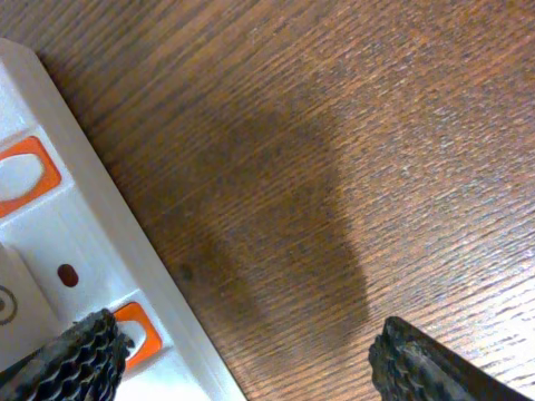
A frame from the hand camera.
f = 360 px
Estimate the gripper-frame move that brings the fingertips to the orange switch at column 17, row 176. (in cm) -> 6.3 cm left, 3.6 cm up, 1.9 cm forward
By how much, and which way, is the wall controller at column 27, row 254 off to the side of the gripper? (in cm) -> 6.0 cm left
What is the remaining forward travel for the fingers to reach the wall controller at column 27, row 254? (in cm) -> around 1.0 cm
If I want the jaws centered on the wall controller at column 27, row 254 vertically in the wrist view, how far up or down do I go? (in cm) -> 1.7 cm up
